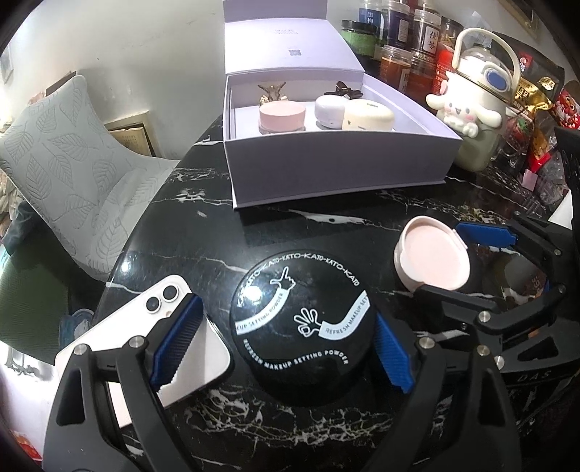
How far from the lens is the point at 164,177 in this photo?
648mm

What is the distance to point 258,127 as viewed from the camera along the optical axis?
24.4 cm

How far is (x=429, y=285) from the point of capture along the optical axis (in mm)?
106

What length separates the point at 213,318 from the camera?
122mm

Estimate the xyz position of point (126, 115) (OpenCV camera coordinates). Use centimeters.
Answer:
(-60.6, -45.4, 61.3)

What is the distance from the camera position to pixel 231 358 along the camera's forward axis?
0.350 feet

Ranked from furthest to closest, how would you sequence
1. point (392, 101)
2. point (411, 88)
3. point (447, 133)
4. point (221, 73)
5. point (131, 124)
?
point (131, 124) > point (221, 73) > point (411, 88) > point (392, 101) > point (447, 133)

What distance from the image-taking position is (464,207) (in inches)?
6.98

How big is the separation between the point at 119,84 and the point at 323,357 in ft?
3.10

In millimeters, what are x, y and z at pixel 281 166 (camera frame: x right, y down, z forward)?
(-2, -46, 151)

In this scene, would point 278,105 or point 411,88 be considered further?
point 411,88

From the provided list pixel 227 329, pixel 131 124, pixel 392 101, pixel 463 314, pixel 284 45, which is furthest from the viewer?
pixel 131 124

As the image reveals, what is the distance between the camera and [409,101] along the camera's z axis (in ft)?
0.70

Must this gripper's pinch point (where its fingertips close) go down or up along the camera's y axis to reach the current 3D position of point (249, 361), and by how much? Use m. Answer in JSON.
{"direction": "down", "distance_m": 0.019}

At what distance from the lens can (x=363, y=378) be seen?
0.323ft

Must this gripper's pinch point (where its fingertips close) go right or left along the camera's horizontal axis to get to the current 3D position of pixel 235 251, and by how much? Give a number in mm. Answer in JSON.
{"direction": "left", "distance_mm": 32}

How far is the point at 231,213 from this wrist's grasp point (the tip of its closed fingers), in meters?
0.08

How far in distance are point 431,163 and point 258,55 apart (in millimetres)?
294

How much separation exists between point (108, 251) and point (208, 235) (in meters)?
0.51

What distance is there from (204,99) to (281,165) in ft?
1.99

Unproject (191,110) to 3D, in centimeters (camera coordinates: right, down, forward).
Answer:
(-30.1, -39.6, 60.4)

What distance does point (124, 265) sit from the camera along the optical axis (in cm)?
14.1

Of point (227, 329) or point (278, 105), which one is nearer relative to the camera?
point (227, 329)

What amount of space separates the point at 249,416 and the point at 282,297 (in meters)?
0.07

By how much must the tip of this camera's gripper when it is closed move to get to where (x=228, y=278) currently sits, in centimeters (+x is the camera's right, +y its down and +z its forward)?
(-3.5, -0.6, 0.7)

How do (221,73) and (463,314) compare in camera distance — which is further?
(221,73)

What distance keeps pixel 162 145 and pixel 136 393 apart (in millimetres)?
889
